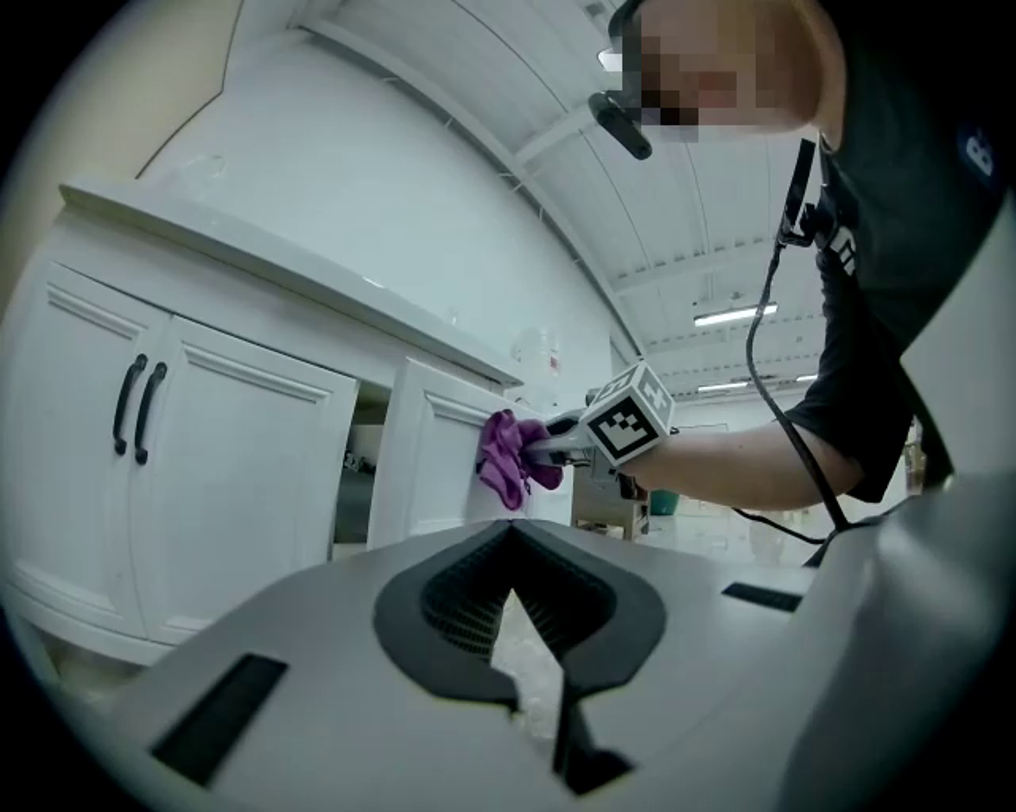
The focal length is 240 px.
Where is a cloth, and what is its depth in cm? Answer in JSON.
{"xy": [505, 471], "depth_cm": 28.8}
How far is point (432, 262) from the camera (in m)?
1.034
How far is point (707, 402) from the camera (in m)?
4.496
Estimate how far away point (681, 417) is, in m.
4.746
